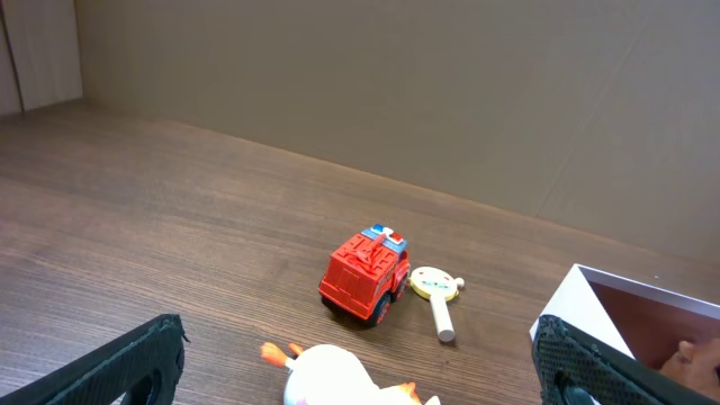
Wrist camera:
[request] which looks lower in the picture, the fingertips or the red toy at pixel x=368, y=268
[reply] the fingertips
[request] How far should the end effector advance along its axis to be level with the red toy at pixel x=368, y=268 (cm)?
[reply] 17.4
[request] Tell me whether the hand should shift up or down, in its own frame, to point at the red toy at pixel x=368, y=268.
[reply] down
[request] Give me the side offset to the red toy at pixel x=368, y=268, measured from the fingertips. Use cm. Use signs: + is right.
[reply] +0.6
